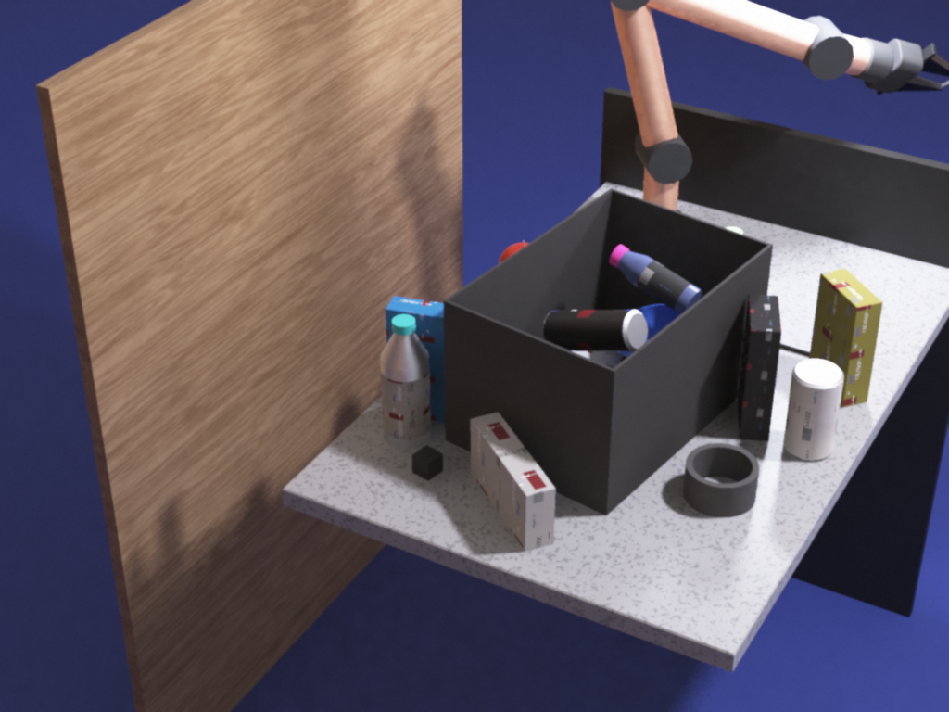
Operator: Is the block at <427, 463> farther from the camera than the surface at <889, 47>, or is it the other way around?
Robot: surface at <889, 47>
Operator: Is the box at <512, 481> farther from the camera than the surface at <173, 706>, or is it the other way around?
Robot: surface at <173, 706>
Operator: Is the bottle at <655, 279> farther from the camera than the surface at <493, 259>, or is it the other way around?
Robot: surface at <493, 259>
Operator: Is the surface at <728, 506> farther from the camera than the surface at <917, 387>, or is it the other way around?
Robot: surface at <917, 387>
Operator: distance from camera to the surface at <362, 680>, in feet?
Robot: 9.4
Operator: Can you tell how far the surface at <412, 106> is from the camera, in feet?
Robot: 9.2
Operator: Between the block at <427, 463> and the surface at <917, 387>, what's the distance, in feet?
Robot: 3.2
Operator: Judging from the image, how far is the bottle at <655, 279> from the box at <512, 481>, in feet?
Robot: 1.2
